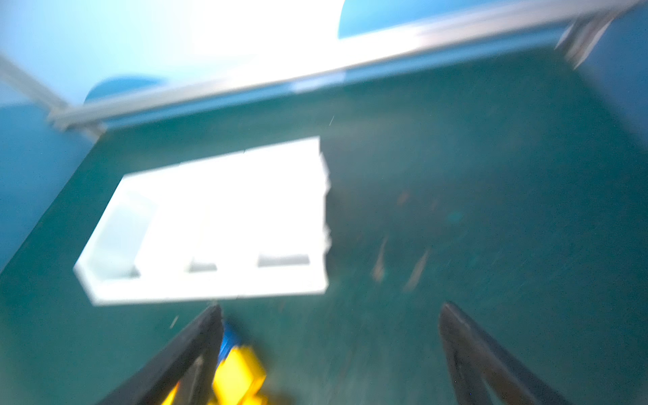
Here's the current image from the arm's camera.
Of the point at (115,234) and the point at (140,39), the point at (140,39) is higher.
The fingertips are 20.3cm off the tabletop.
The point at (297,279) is 3.4cm above the tabletop.
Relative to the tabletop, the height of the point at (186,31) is 15.0cm.
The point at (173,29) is 15.9cm above the tabletop.
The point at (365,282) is 0.0cm above the tabletop.
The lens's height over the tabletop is 30.6cm.
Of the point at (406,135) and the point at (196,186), the point at (196,186) is higher.
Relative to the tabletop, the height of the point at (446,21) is 7.3cm.
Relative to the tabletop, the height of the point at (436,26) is 7.2cm.
